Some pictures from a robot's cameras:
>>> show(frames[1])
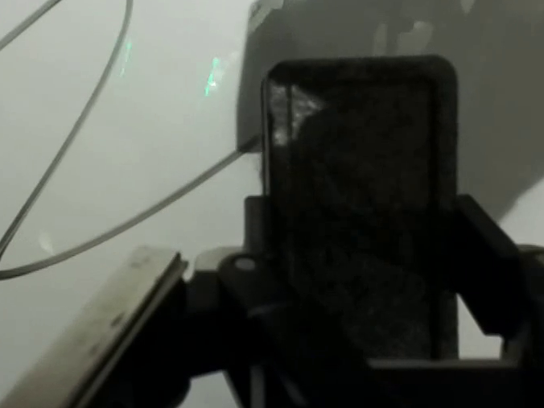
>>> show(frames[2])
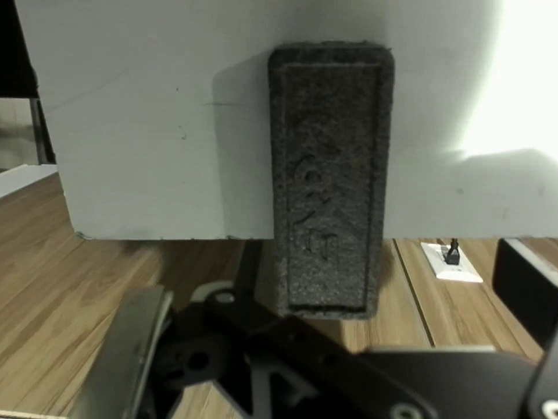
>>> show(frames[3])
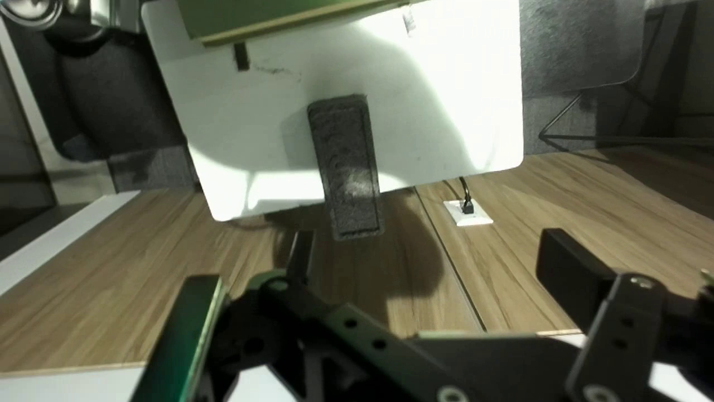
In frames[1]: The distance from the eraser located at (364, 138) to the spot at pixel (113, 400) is 8 centimetres.
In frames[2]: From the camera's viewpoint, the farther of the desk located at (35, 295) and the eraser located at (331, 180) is the desk.
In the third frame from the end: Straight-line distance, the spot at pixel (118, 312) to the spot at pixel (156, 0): 17 centimetres.
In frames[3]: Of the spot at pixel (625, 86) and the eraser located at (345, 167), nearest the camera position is the eraser located at (345, 167).
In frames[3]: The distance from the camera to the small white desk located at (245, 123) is 36 centimetres.
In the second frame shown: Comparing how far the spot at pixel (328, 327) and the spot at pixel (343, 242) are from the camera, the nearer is the spot at pixel (343, 242).
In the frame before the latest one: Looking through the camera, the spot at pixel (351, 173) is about 17 centimetres away.
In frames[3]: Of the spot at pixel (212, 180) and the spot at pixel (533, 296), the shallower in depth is the spot at pixel (212, 180).
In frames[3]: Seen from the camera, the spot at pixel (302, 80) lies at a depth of 35 centimetres.
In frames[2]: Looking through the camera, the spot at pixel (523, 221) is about 20 centimetres away.
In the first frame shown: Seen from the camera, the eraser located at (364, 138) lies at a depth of 15 centimetres.
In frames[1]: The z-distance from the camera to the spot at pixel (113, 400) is 9 centimetres.
